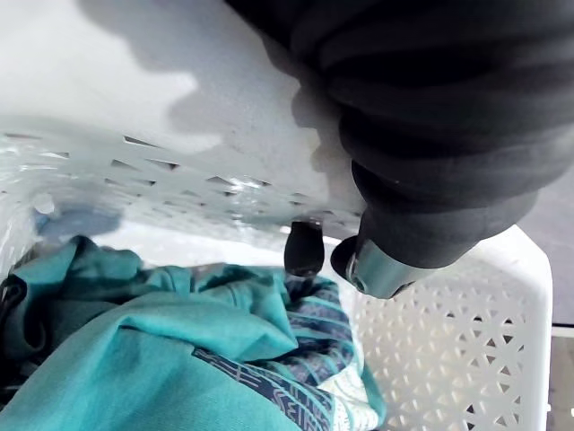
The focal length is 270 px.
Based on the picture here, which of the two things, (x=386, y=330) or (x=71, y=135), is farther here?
(x=386, y=330)

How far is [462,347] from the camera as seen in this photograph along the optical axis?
0.185 meters

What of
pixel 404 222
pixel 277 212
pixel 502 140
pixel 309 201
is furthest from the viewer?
pixel 277 212

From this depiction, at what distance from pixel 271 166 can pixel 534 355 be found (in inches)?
7.46

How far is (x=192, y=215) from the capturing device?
14.7 centimetres

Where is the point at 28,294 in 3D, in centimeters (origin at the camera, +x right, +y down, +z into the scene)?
(-11.3, 2.9, 11.3)

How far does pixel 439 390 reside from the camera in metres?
0.188

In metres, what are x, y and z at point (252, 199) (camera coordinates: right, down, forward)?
(-0.016, -0.010, 0.102)

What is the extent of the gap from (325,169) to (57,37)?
0.059m

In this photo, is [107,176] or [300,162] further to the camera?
[107,176]

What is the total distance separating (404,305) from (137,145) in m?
0.221

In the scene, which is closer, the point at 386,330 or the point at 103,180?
the point at 103,180

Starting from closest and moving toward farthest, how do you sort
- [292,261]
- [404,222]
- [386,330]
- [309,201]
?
[404,222], [309,201], [292,261], [386,330]

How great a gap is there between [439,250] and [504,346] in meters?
0.148

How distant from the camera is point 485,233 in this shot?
6.6 cm

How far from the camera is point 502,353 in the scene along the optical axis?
167 millimetres

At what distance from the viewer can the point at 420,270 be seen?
0.084m

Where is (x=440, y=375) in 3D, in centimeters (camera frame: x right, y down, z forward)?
(10.2, 10.5, 19.0)

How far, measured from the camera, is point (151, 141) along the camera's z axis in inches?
2.50

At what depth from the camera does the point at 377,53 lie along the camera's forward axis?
44mm

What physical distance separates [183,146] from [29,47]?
30mm

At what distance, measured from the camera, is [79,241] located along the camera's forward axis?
0.460 feet

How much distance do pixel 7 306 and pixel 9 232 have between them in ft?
0.102
